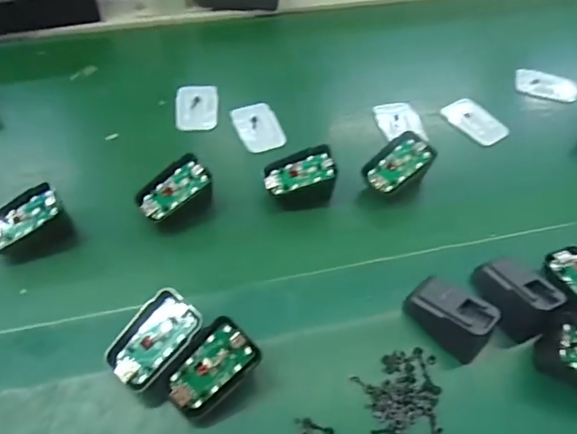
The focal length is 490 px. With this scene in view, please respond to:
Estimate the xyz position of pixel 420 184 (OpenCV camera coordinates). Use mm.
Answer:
(138, -34, 517)

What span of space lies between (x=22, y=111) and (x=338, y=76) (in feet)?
1.603

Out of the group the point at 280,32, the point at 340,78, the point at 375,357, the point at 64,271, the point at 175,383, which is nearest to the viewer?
the point at 175,383

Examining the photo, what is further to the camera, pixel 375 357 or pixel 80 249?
pixel 80 249

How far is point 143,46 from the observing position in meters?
0.645

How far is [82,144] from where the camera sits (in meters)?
0.543

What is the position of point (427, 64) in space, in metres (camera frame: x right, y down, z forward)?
(0.247, -0.270, 0.879)

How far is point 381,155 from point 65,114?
353mm

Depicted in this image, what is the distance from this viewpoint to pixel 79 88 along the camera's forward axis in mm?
580

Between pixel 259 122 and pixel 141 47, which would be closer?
pixel 259 122

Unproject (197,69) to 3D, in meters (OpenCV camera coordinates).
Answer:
(-0.125, -0.203, 0.684)

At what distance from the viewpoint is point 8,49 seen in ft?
1.801

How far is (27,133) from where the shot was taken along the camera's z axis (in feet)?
1.731

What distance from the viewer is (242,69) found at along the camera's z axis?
0.725m

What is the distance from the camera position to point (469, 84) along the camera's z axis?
2.994 ft

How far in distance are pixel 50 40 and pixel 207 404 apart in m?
0.462

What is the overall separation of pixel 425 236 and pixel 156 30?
0.438 m

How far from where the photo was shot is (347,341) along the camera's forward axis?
1.296 ft

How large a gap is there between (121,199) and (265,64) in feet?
1.065

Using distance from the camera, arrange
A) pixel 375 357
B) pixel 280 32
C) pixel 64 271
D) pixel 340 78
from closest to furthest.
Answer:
pixel 375 357 < pixel 64 271 < pixel 280 32 < pixel 340 78

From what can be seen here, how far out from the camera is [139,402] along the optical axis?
0.354m

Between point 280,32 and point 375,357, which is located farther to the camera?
point 280,32

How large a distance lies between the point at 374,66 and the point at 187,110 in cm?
42.8
